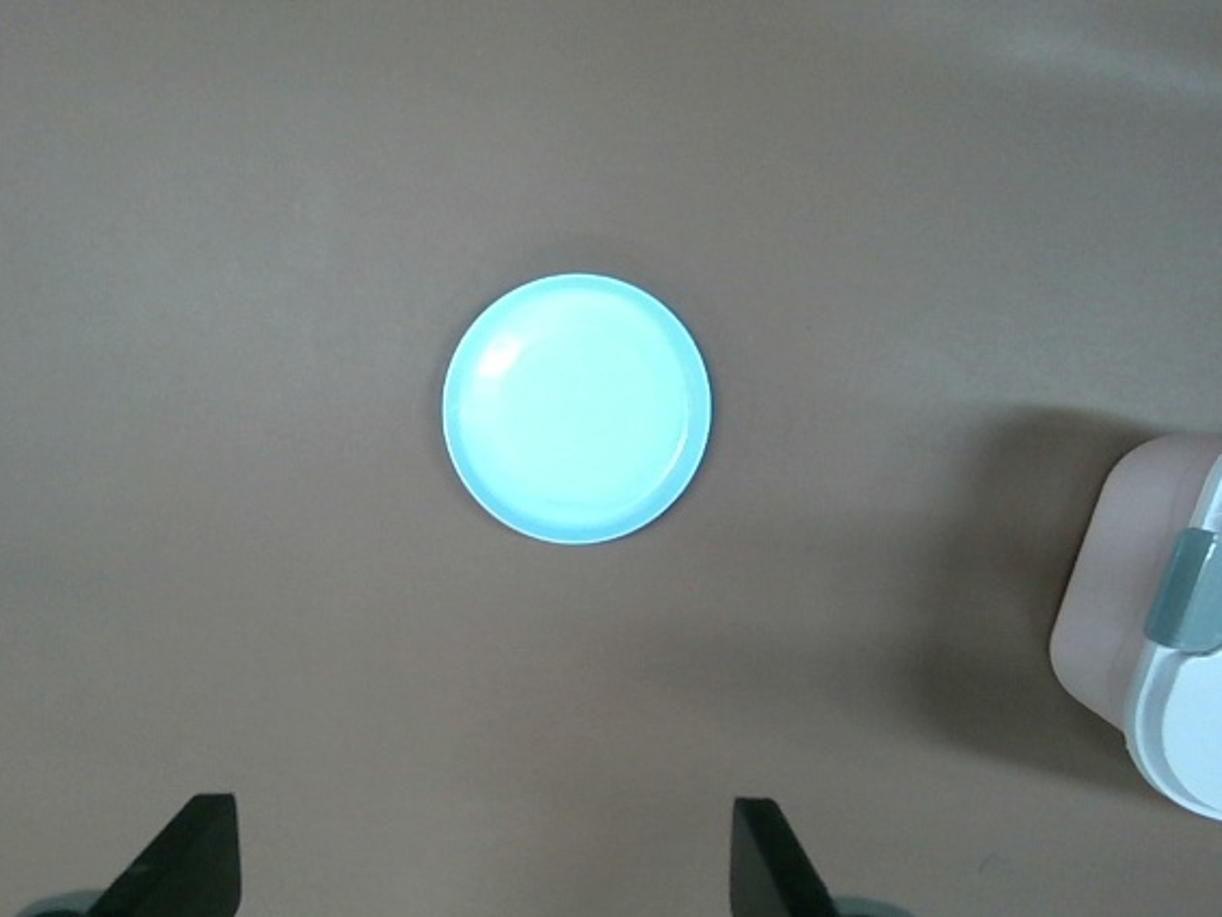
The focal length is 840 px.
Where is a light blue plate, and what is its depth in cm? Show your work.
Pixel: (576, 390)
Edge pixels: (577, 275), (577, 543)
Size in pixels = 543 − 275 = 268 px
True size ≈ 18.6 cm
Depth = focal length × true size ÷ size in pixels = 840 × 18.6 ÷ 268 = 58.3 cm
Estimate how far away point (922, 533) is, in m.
0.598
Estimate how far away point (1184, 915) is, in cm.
62.5
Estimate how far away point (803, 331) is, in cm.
58.5
